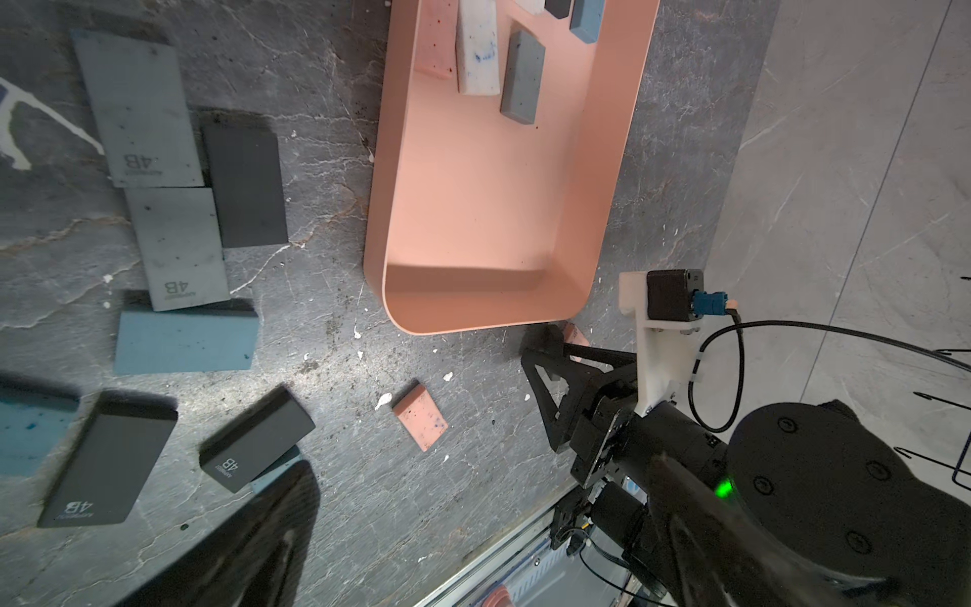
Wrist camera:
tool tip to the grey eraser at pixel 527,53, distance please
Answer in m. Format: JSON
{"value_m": 0.223}
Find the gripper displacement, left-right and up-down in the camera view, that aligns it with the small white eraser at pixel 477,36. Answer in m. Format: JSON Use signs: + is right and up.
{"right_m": -0.004, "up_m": 0.121}
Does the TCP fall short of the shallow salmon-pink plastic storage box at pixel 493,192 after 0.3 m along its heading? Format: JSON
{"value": false}
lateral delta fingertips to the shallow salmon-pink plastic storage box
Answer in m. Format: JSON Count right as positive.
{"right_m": 0.007}
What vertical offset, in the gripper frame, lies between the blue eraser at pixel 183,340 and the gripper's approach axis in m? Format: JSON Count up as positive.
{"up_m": 0.008}
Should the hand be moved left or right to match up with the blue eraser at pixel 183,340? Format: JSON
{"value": "left"}
